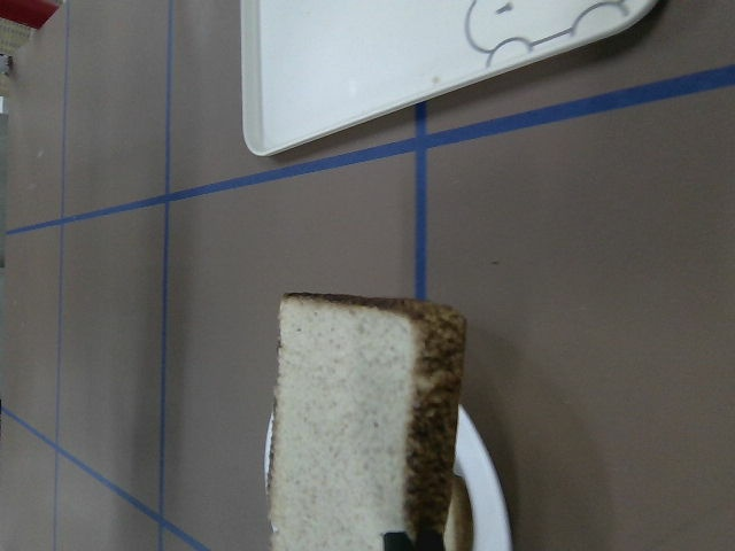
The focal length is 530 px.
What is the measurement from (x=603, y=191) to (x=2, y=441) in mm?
1350

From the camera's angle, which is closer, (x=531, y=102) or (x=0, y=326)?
(x=531, y=102)

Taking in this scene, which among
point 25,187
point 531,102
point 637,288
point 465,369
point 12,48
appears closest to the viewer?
point 637,288

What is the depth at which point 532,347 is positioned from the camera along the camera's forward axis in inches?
12.71

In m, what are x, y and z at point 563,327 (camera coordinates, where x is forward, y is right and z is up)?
(0.310, 0.113, -0.031)

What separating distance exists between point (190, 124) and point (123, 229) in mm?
217

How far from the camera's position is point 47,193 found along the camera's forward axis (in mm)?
1007

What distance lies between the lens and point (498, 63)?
341mm

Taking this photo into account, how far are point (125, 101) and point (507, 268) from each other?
658 millimetres

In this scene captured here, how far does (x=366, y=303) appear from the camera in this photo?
0.148m

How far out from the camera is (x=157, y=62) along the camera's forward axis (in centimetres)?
69.3

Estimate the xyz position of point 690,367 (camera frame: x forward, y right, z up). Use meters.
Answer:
(0.264, 0.160, -0.047)

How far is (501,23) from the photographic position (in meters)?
0.341

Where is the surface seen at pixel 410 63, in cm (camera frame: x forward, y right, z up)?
(39.3, 3.1, 15.6)

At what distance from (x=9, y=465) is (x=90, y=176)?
70.3cm

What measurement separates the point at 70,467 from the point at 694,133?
971 mm

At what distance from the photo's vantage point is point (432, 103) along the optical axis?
1.249ft

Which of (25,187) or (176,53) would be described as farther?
(25,187)

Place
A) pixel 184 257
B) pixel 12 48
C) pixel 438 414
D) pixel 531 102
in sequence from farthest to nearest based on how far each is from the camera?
1. pixel 12 48
2. pixel 184 257
3. pixel 531 102
4. pixel 438 414

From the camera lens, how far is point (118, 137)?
77.5cm

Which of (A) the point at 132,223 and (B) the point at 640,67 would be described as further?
(A) the point at 132,223

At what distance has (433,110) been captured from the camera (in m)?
0.381

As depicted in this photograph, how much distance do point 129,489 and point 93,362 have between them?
0.697ft
